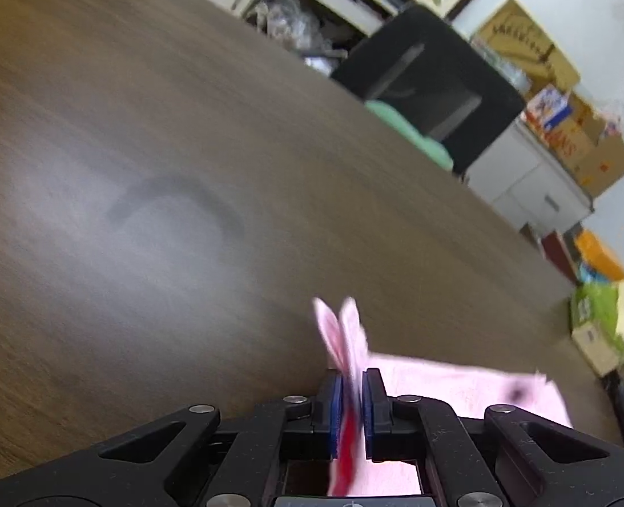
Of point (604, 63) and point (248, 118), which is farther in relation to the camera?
point (604, 63)

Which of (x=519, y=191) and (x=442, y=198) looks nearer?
(x=442, y=198)

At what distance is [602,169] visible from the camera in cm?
152.8

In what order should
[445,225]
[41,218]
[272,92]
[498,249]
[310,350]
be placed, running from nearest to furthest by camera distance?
[41,218]
[310,350]
[272,92]
[445,225]
[498,249]

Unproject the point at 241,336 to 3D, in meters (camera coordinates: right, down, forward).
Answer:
(-0.033, 0.039, 0.197)

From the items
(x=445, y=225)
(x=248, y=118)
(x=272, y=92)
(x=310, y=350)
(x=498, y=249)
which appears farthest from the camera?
(x=498, y=249)

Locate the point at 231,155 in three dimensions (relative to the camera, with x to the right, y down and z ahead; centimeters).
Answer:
(-5.5, -6.6, 27.9)

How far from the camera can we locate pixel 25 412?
117mm

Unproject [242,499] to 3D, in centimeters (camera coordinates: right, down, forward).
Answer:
(-1.2, 4.0, 6.1)

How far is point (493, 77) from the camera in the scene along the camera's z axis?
3.122 feet

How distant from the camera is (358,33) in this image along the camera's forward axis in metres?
1.43

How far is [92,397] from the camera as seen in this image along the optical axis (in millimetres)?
137

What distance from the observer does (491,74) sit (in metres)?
0.95

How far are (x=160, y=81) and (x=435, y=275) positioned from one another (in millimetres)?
270

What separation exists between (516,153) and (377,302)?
1494 mm

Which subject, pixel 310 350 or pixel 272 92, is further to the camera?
pixel 272 92

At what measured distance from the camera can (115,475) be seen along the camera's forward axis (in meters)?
0.06

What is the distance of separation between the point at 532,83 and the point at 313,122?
6.149 ft

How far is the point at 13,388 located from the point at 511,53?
2126mm

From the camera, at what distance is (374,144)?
1.481ft

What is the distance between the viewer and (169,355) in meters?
0.17

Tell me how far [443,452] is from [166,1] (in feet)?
1.52

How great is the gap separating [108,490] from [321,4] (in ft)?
5.06
